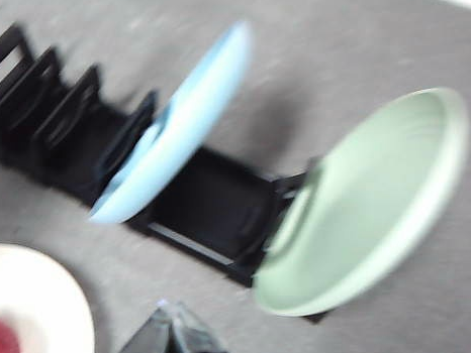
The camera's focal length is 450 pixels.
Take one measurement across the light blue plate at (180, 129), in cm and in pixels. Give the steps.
Physical size ≈ 17.1 cm
Edges: (107, 222), (251, 37)
Apparent size = √((251 − 107)² + (222 − 37)²) = 234 px
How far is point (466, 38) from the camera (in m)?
0.562
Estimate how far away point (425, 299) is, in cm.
41.8
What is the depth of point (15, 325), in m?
0.418
